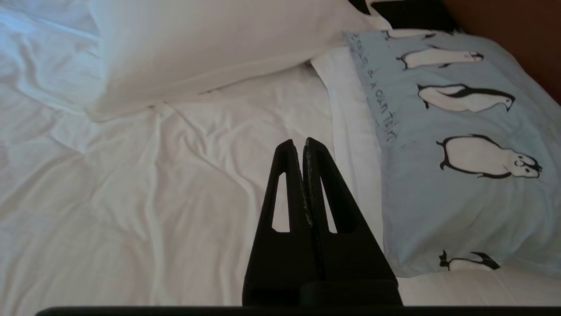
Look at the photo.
Operator: Report the point-to-point distance between the rumpled white duvet @ 131,197 and pixel 183,290.
Robot: 0.190 meters
Operator: Would the rumpled white duvet @ 131,197 be more than 0.4 meters from the camera in this shot?
Robot: Yes
Operator: Estimate depth: the penguin pillow @ 460,149.
Robot: 0.361 meters
Operator: Distance from camera: which is greater, pixel 119,206 or pixel 340,158?
Robot: Pixel 340,158
